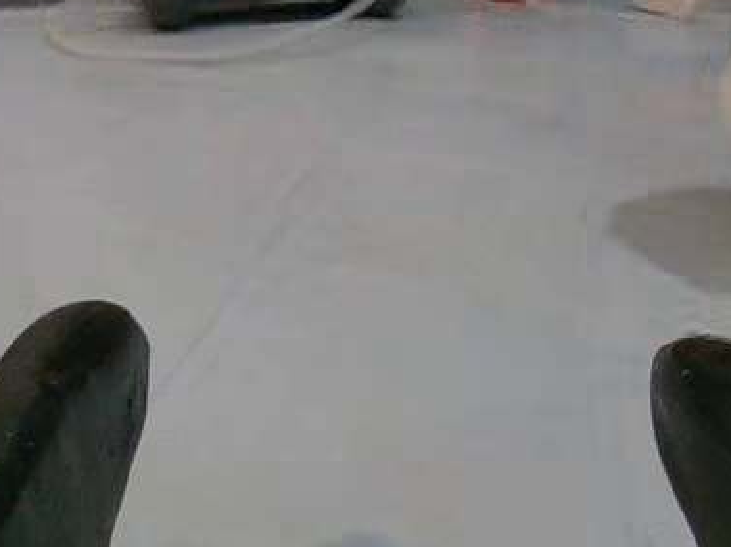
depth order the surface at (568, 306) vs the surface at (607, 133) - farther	The surface at (607, 133).
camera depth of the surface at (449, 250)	0.253 m.
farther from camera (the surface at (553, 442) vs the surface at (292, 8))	The surface at (292, 8).
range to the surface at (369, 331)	0.209 m.
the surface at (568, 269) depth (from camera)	0.245 m.
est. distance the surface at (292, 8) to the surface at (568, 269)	0.387 m.
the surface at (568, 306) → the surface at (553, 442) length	0.062 m.
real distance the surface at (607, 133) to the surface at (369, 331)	0.209 m.
